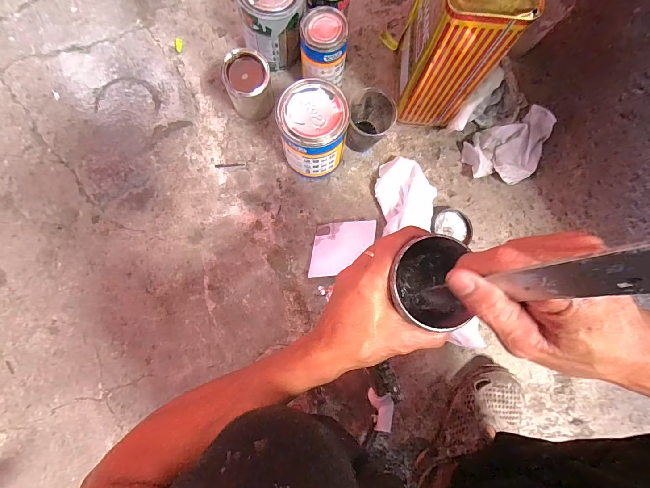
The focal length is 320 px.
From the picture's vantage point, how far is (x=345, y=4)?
496 mm

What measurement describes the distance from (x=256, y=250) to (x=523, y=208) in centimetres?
48.9

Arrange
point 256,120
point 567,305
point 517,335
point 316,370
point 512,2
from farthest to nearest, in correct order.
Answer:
1. point 256,120
2. point 512,2
3. point 316,370
4. point 517,335
5. point 567,305

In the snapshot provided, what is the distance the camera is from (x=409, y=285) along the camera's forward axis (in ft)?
1.009

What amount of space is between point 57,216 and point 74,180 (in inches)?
2.70

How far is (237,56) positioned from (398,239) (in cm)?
39.5

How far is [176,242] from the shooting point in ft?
1.805

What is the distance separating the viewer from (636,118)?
23.66 inches

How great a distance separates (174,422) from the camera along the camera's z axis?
274 millimetres

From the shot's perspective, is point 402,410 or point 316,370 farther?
point 402,410

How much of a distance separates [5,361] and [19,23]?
583 millimetres

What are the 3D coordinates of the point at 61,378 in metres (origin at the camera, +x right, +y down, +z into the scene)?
(-0.426, 0.216, 0.507)

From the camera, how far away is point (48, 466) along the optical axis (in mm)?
489

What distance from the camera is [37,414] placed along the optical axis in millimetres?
497

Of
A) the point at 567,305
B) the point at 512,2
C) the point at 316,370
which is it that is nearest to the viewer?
the point at 567,305

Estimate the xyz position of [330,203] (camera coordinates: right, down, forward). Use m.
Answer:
(0.009, -0.073, 0.573)

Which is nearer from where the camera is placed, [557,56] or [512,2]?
[512,2]

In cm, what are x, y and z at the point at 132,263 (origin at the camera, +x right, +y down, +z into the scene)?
(-33.1, 3.3, 54.1)

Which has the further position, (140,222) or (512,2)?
(140,222)

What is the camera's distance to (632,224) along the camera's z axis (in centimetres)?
58.8

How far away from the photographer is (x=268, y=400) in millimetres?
275

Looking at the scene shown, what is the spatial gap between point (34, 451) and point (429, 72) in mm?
820

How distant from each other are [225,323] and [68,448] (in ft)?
0.991
